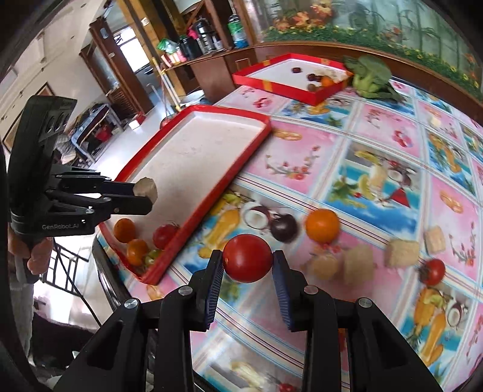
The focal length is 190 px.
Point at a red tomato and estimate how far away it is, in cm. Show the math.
Pixel: (247, 257)
Endpoints: (222, 258), (272, 258)
Size in pixels = 272 - 222 = 50 px
Real size ≈ 3.0 cm
Depth = focal length · real size / size in pixels = 190 · 3.0 / 50 = 11.4 cm
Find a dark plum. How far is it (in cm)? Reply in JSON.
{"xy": [283, 230], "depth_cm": 17.4}
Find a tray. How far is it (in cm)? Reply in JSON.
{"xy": [199, 144], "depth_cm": 30.6}
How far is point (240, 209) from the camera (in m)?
0.23
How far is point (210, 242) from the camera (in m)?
0.21
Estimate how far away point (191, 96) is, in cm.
165.9
